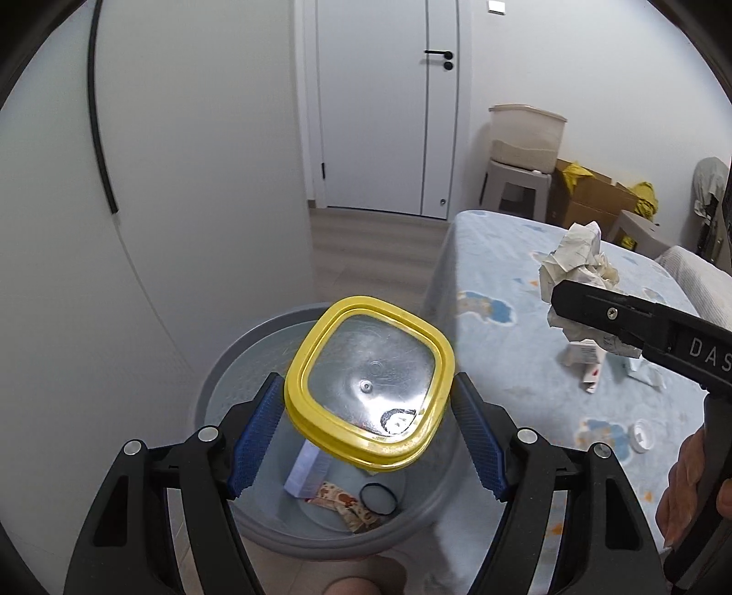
From the camera's point of view, how much farther is pixel [314, 208] than pixel [162, 328]?
about 1.409 m
Determine whether pixel [519, 350] is positioned at a distance of less than 0.1 m from the camera.
no
Depth check: is pixel [495, 424] in front of pixel [183, 129] from the camera's point of view?
yes
Measure pixel [183, 129] to pixel [314, 208], straight line.
about 1.544 m
For this image, determine the depth of pixel [553, 218].
about 1.155 m
